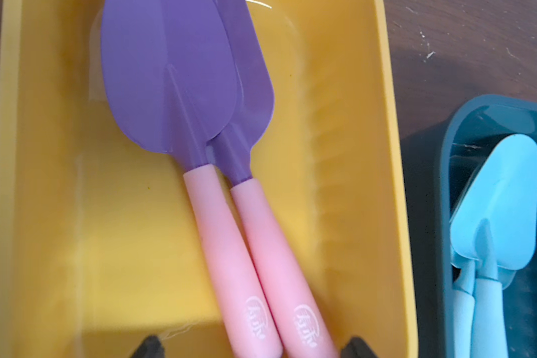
Query: How far ahead of the fingertips, along the approach axis, is the yellow box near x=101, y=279, in centimeters? Number only.
Result: 6.0
Query: Which vertical way does the arm shift, in its camera's picture, to aim straight at the purple blade near x=170, y=82?
Result: up
Query: Advance the TCP 6 centimetres along its approach direction: would it remain short of the purple shovel near x=307, y=342? Reply YES or NO.
Result: NO
Query: how far to strafe and how far to raise or lower to aim at the purple shovel near x=307, y=342
Give it in centimeters.
Result: 2.7 to the right, then 6.1 down
Query: Ignoring left-right and up-down, how far ahead of the fingers along the gripper's axis is the purple blade near x=170, y=82, in centimeters? Number only.
Result: 10.4
Query: What's the horizontal offset of the purple blade near x=170, y=82 from the tool tip in this view, in centimeters?
Result: 4.0 to the left
